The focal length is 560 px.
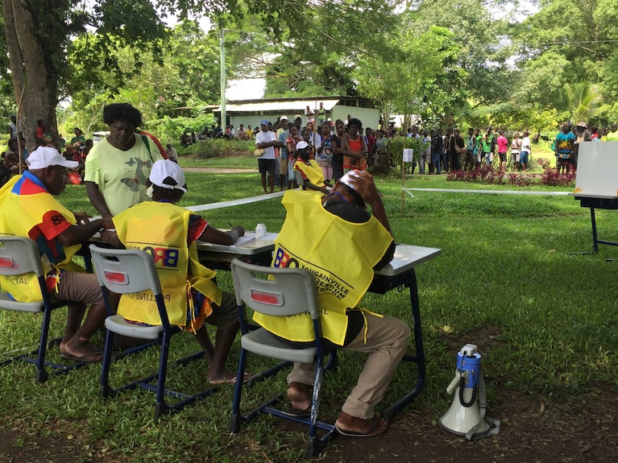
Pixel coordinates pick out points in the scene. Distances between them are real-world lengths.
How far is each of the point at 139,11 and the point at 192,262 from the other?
30.2 feet

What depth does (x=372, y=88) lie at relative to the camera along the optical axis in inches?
895

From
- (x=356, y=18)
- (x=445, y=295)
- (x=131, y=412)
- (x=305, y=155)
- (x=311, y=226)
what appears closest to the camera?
(x=311, y=226)

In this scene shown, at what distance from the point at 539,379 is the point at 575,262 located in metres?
3.32

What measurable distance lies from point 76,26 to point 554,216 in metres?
9.69

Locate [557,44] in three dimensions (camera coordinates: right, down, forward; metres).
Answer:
(14.84, -11.18, 33.51)

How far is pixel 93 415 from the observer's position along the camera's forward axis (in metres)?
3.37

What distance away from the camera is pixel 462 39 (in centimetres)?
3275

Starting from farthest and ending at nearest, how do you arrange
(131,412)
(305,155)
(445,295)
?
1. (305,155)
2. (445,295)
3. (131,412)

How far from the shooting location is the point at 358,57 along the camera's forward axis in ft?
45.4

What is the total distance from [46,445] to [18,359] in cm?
134

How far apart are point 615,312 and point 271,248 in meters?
3.11

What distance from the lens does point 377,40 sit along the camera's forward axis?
11253 mm

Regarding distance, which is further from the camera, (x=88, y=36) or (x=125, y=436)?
(x=88, y=36)

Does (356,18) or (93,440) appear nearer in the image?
(93,440)

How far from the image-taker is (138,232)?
3381mm

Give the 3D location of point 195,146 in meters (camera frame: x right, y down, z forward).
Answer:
(-5.85, -4.40, 28.91)

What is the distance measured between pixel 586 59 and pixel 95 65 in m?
30.6

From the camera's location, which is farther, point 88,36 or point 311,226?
point 88,36

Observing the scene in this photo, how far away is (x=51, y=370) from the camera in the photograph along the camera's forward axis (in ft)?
13.2

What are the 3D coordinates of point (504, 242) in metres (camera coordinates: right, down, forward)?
(2.71, 0.16, 7.75)

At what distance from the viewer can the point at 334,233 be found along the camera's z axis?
2793 millimetres

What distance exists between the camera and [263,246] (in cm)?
362
